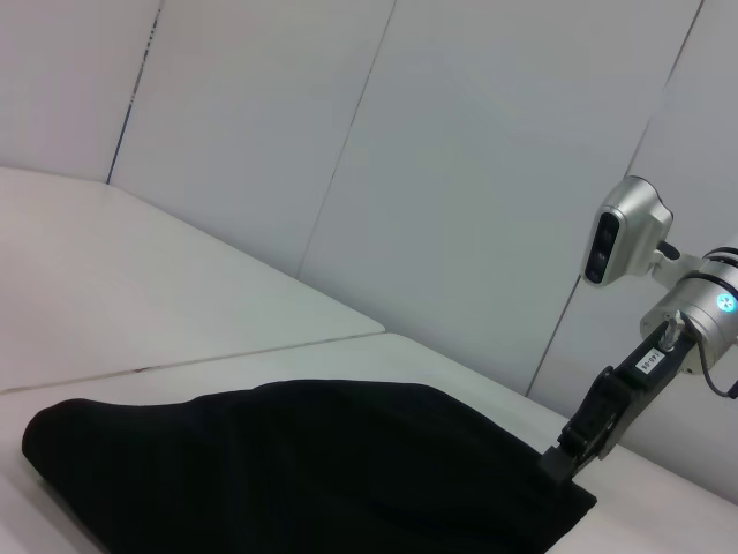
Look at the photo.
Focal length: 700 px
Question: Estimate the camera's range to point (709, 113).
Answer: 32.3 in

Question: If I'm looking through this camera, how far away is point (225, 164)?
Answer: 42.8 in

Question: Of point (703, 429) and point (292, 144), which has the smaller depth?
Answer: Point (703, 429)

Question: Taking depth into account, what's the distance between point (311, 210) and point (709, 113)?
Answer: 20.8 in

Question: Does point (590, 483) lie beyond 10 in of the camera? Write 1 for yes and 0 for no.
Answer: 1

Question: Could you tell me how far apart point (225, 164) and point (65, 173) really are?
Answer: 9.7 in

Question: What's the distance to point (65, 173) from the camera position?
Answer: 42.9 in

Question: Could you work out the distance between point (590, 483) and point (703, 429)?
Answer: 9.1 in

